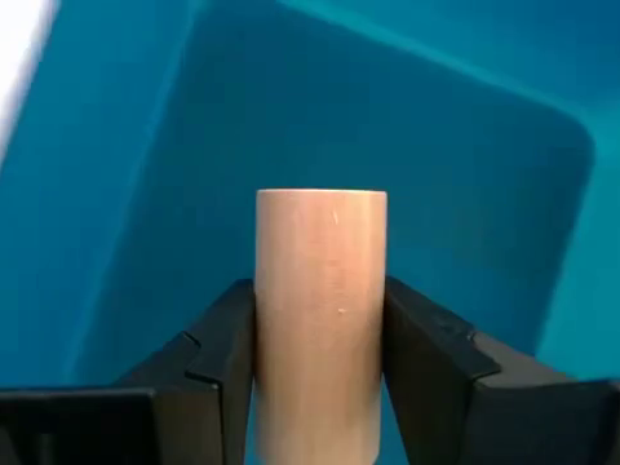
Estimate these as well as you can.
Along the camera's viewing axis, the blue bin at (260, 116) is 15.4 centimetres out.
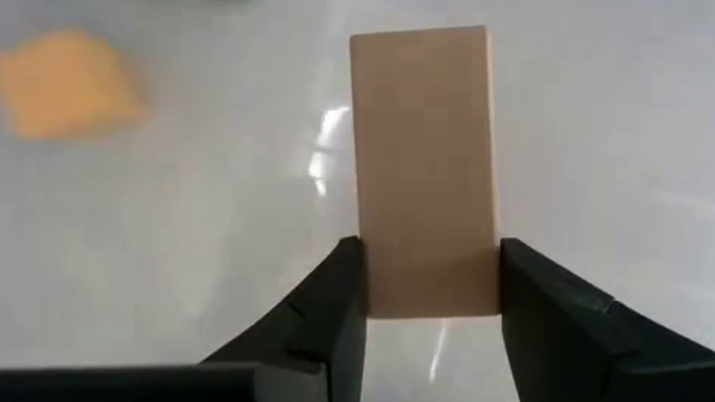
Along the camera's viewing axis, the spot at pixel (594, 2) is 18.6 centimetres out.
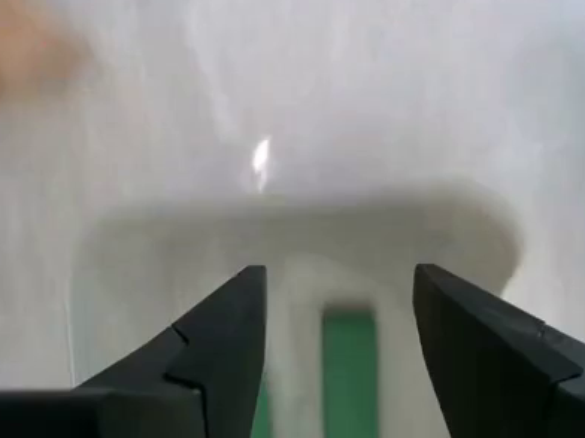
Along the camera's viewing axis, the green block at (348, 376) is 21.6 centimetres out.
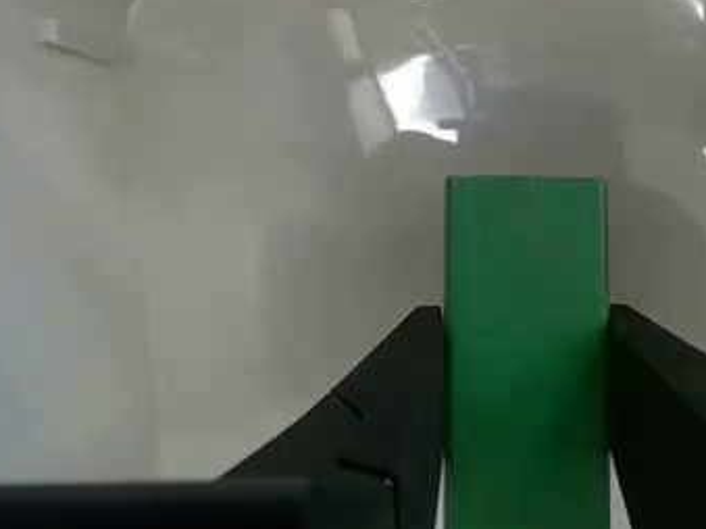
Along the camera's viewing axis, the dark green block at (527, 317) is 9.2 centimetres out.
